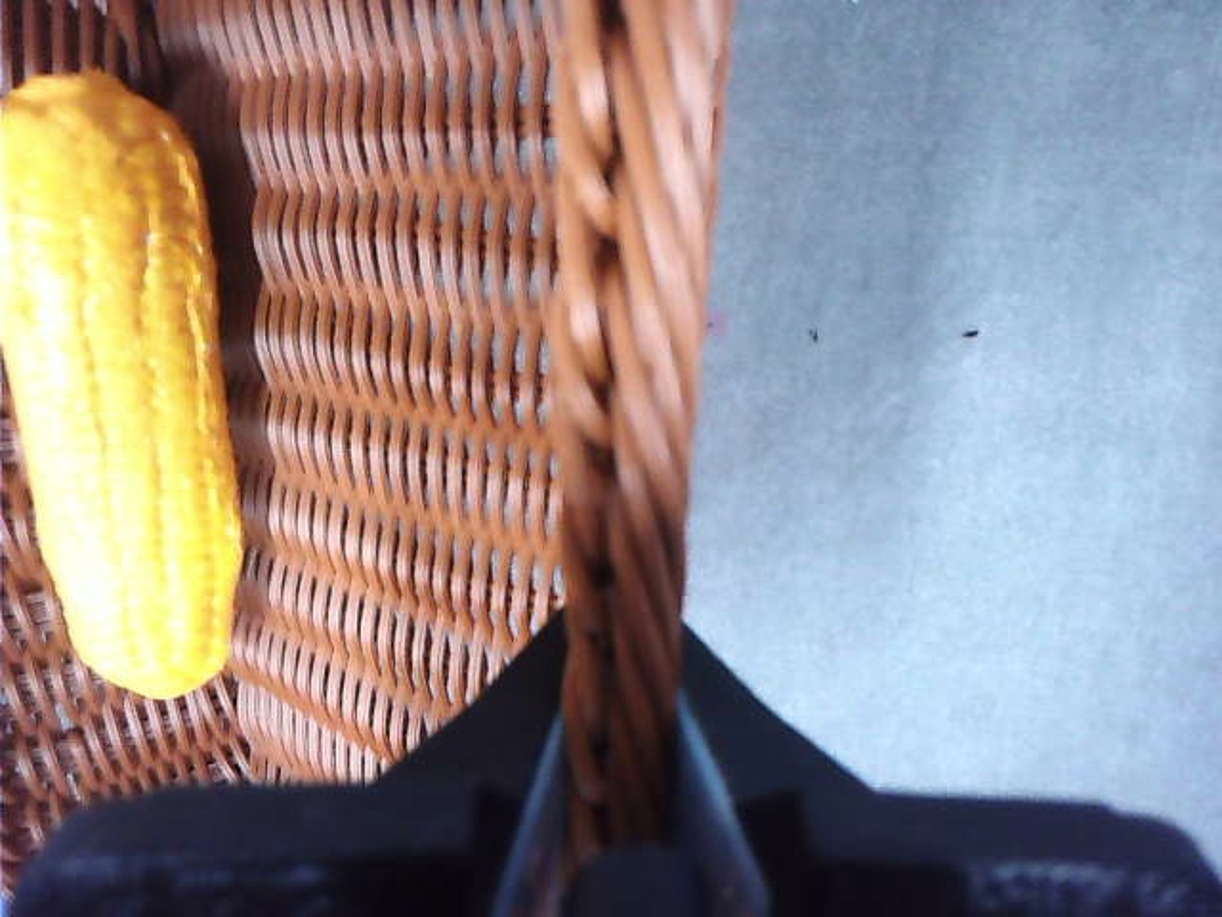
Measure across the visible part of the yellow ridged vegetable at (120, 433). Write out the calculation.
Real size ≈ 13.8 cm
Opposite edges: (84, 74), (147, 696)
Apparent size = √((147 - 84)² + (696 - 74)²) = 625 px
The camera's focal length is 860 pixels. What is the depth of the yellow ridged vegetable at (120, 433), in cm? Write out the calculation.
Depth = focal length × real size / apparent size = 860 × 13.8 / 625 = 19.0 cm
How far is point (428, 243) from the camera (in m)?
0.170
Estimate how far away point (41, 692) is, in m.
0.233
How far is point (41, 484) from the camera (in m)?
0.187
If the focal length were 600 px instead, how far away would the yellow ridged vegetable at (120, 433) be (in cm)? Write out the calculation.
Depth = focal length × real size / apparent size = 600 × 13.8 / 625 = 13.2 cm
